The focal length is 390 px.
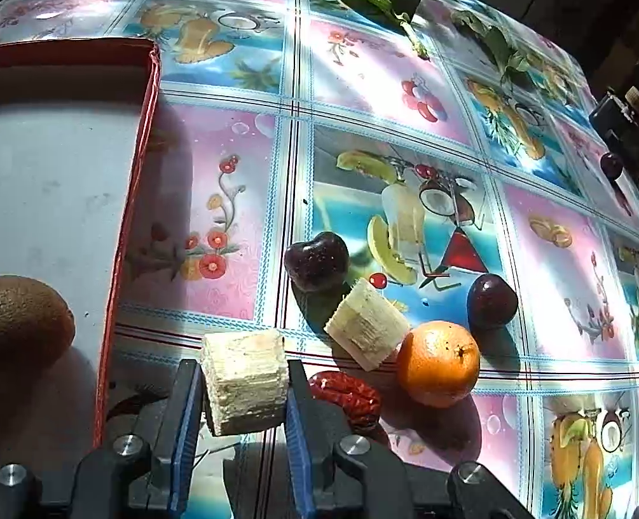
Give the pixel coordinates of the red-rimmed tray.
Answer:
[128, 195]

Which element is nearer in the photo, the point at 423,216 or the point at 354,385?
the point at 354,385

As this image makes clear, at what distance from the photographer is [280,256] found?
0.174 meters

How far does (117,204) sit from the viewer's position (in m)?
0.159

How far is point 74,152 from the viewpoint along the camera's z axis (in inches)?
6.46

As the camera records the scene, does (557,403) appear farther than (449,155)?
No

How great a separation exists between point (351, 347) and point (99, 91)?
194 mm

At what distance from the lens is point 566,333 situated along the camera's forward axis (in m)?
0.215

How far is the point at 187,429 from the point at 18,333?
0.063 metres

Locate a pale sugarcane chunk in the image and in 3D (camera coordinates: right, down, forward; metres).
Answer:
(243, 381), at (-0.020, 0.033, 0.100)

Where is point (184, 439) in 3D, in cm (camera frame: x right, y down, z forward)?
(-2.9, 4.0, 7.6)

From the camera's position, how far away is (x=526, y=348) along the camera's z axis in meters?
0.198

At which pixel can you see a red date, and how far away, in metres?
(343, 392), 0.136 metres

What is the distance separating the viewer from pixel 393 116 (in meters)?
0.251

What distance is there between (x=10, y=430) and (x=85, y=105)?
0.570 ft

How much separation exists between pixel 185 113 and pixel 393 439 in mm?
196

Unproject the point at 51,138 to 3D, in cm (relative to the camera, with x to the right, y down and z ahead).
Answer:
(-13.7, -6.6, 16.3)

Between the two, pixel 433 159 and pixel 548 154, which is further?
pixel 548 154

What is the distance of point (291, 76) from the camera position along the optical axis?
0.791 feet

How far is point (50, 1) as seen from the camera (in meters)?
0.231
